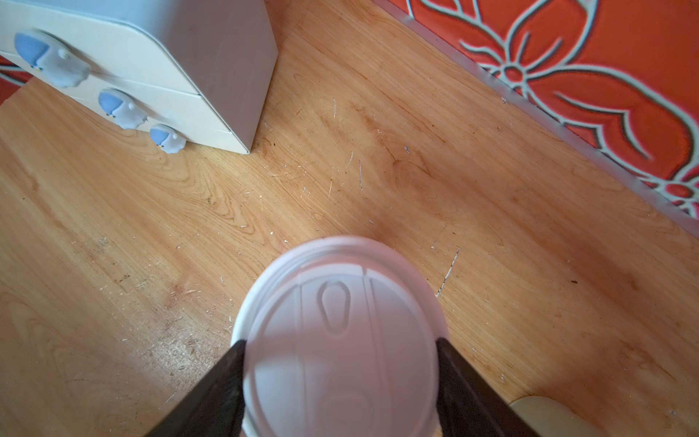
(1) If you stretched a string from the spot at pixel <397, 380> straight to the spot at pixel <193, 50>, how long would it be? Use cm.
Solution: About 22.1 cm, straight-line.
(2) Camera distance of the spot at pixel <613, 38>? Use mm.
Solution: Approximately 237 mm.
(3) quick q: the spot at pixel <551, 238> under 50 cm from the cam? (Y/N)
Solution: Y
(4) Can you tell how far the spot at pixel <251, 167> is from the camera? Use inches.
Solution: 11.5 in, roughly.
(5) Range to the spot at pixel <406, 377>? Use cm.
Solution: Around 8.4 cm.
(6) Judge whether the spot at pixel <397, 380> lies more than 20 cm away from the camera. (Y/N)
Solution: N
